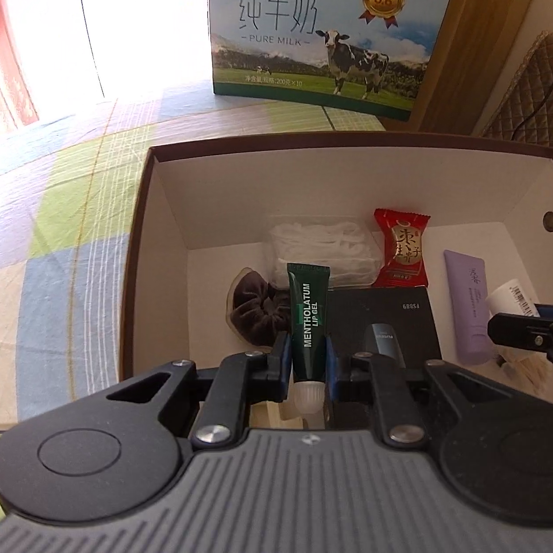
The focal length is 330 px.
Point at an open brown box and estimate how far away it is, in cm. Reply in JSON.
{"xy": [140, 243], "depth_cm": 15.1}
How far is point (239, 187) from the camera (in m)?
0.218
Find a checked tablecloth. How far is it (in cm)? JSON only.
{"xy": [52, 226], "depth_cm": 26.9}
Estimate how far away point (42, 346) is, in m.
0.209
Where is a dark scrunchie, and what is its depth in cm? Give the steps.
Location: (253, 314)
Edge pixels: (244, 340), (274, 286)
Apparent size = sqrt((274 - 244)^2 + (340 - 286)^2) = 62 px
True size ≈ 4.3 cm
Depth = focal length * true size / apparent size = 330 * 4.3 / 62 = 22.9 cm
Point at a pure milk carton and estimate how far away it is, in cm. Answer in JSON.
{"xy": [330, 40], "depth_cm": 32.0}
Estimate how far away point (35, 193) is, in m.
0.288
